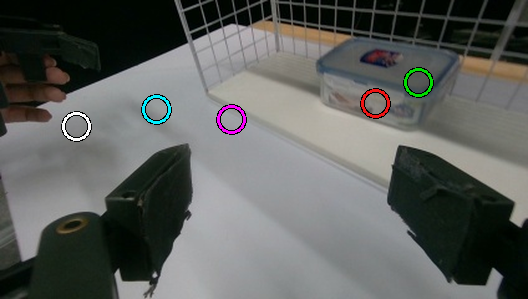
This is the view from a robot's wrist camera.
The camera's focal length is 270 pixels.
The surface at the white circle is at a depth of 395 mm.
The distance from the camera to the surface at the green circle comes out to 242 mm.
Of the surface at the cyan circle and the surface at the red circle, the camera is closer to the surface at the red circle.
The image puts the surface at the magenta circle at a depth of 355 mm.
